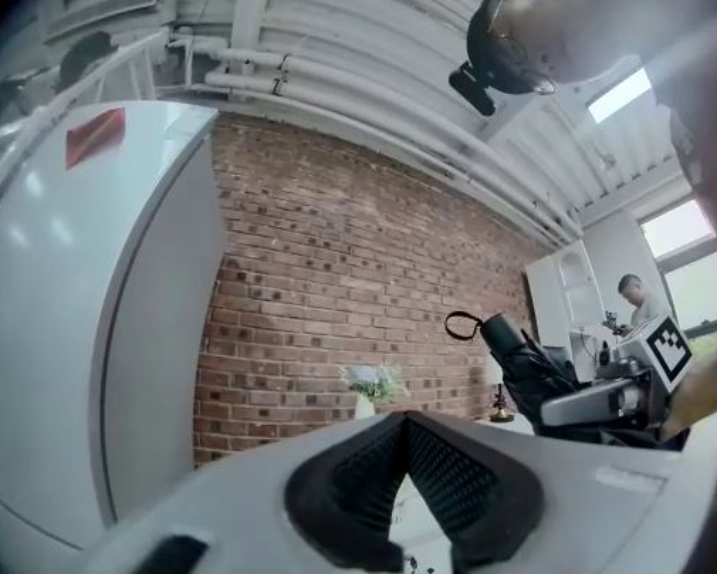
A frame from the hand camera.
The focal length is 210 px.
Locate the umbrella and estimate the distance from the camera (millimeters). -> (x=526, y=368), 167 mm
